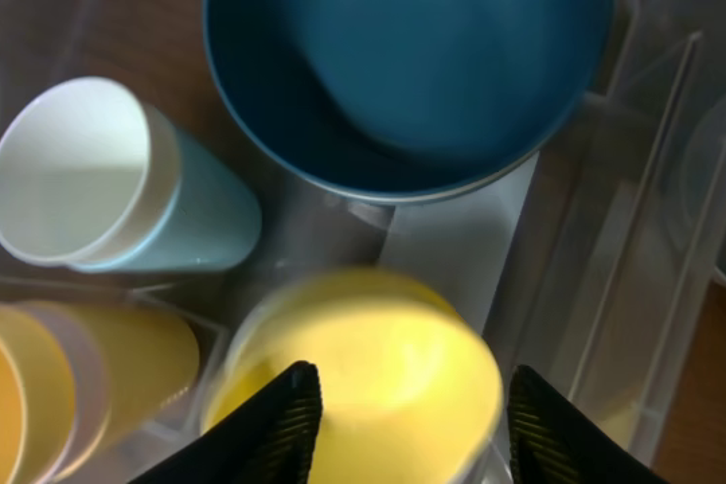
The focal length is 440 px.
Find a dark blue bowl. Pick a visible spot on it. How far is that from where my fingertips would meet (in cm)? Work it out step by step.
Where the fingertips would meet: pixel (407, 400), depth ~ 9.5 cm
Dark blue bowl: pixel (399, 96), depth ~ 24.5 cm
Forward = object depth - fingertip depth = 24.5 - 9.5 = 15.0 cm
Right of the fingertips ~ -0.5 cm
Down from the fingertips ~ -11.6 cm
Distance = sqrt(forward**2 + right**2 + down**2) = sqrt(15.0**2 + (-0.5)**2 + (-11.6)**2) = 19.0 cm
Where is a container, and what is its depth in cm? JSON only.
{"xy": [608, 266], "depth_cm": 25.5}
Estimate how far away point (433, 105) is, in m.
0.24
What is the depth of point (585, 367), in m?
0.25
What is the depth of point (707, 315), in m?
0.25
